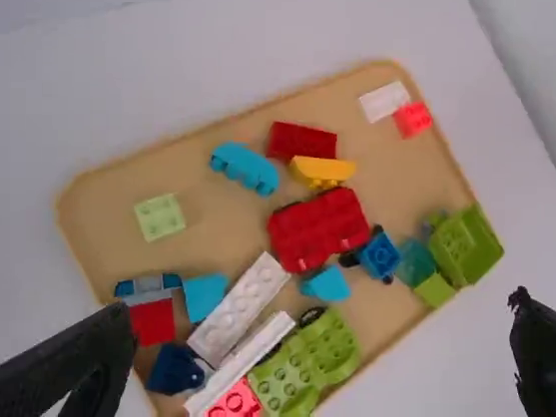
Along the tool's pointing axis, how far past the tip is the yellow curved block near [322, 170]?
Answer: That'd be 26.1 cm.
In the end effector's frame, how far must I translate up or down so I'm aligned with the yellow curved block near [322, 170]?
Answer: It's 7.8 cm down.
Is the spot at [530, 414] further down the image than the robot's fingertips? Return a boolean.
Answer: True.
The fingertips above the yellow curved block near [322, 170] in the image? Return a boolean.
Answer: False.
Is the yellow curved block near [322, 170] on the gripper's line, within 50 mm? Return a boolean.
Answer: false
